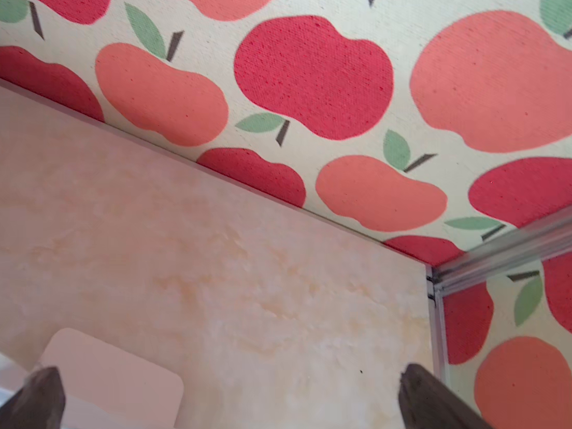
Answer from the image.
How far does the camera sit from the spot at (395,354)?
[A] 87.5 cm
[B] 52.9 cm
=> B
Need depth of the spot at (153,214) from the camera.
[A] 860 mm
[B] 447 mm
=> B
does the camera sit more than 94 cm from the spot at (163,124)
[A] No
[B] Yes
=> A
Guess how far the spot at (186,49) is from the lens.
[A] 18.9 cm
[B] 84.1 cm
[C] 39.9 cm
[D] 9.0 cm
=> C
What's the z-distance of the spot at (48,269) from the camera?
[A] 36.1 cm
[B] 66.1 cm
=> A
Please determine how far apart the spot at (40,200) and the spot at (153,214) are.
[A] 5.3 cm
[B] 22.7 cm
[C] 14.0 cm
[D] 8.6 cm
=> C
